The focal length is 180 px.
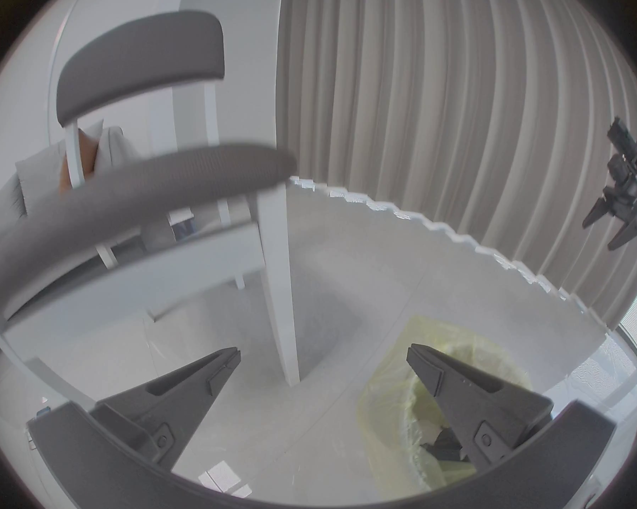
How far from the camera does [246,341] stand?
0.545 m

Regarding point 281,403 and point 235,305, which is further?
point 235,305

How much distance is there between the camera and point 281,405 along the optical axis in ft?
1.244

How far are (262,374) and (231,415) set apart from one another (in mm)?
141

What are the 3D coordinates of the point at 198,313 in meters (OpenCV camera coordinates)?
(-0.469, 0.228, 0.616)

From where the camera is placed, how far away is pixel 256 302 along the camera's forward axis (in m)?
0.703

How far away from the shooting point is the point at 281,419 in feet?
1.140

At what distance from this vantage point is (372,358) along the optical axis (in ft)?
1.708

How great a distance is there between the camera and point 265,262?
0.589 ft

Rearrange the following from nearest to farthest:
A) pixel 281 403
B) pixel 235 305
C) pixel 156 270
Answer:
pixel 156 270 → pixel 281 403 → pixel 235 305

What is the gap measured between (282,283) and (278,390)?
0.400 meters

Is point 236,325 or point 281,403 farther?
point 236,325

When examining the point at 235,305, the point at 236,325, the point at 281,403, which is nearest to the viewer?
the point at 281,403

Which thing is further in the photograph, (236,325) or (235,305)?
(235,305)

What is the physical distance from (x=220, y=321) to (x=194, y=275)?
57.4 cm

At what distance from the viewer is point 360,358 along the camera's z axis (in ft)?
1.702

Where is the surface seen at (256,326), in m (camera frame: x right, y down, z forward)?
(-0.217, 0.253, 0.603)

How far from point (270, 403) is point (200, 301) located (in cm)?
50.8

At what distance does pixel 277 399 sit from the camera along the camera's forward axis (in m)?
0.393

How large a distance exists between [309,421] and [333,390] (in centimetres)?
10.5

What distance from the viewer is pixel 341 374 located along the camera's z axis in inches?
18.50

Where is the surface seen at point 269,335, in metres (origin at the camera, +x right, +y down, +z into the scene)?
(-0.168, 0.274, 0.579)

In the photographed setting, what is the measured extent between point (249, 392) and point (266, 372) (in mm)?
75
